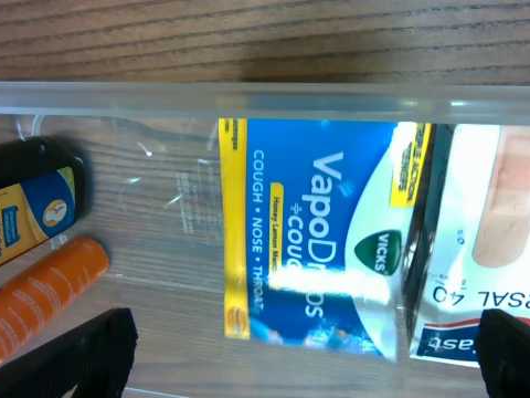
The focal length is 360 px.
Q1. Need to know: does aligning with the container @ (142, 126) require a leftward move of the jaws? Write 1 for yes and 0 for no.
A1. 1

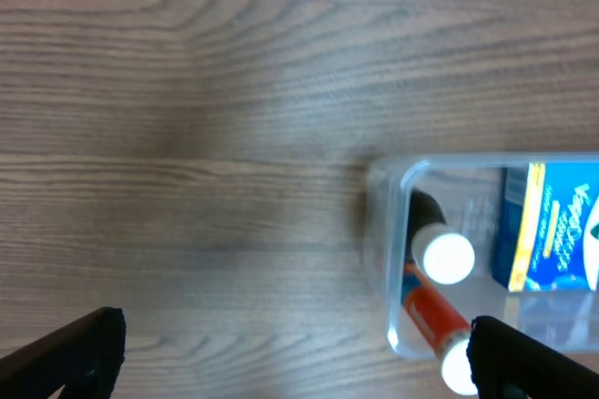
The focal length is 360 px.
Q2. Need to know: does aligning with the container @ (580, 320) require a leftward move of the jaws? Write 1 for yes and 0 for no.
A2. 0

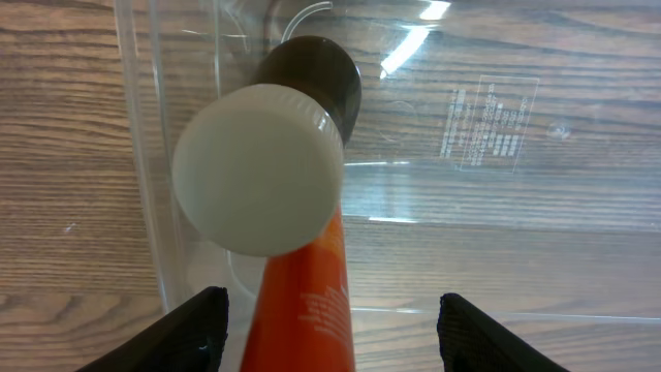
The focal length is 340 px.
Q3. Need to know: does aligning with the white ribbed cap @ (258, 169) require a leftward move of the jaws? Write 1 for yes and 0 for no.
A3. 1

